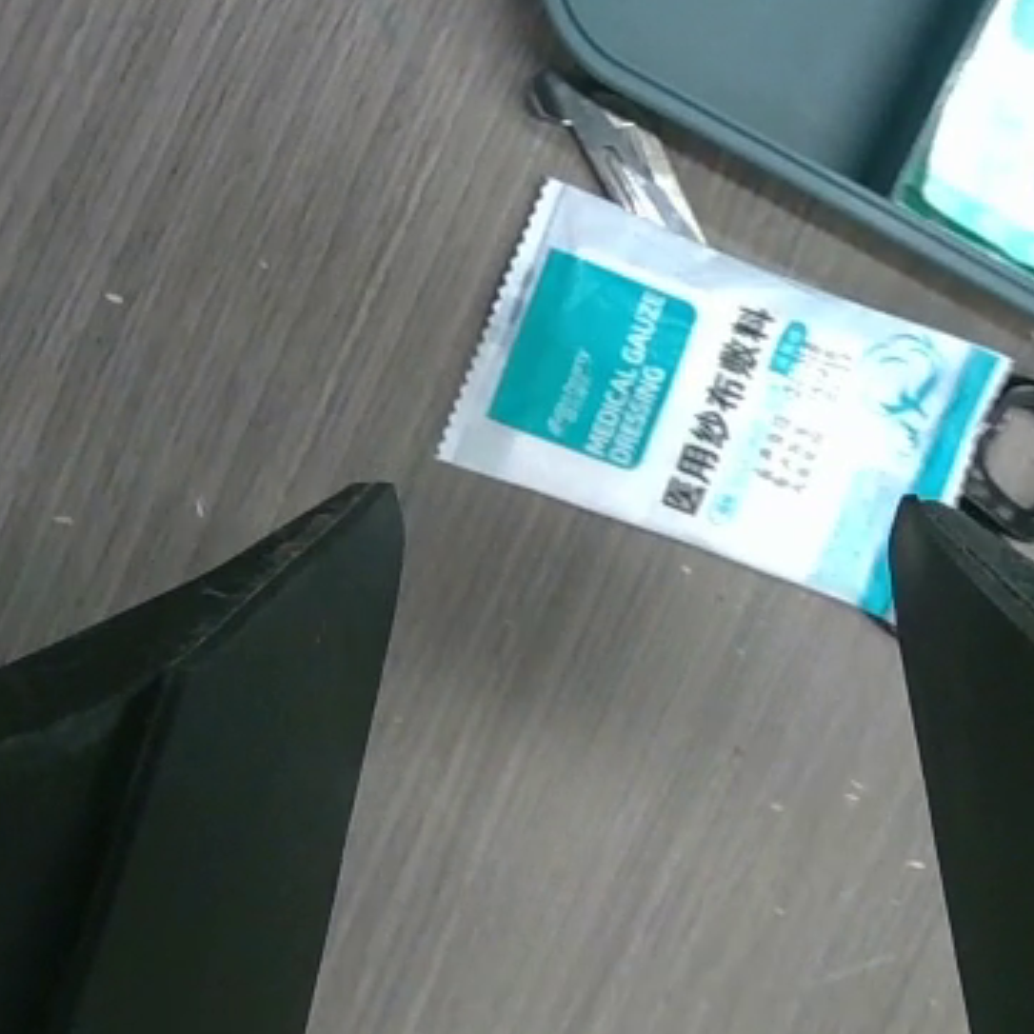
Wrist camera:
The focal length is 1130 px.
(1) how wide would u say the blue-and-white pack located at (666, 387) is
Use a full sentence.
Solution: A gripper closing on the blue-and-white pack located at (666, 387) needs an opening of about 5.6 centimetres.
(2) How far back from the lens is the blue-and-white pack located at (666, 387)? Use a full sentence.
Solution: From the viewpoint of this photo, the blue-and-white pack located at (666, 387) is 22.0 centimetres away.
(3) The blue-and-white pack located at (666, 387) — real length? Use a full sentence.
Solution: Lengthwise, the blue-and-white pack located at (666, 387) comes in at around 9.9 centimetres.
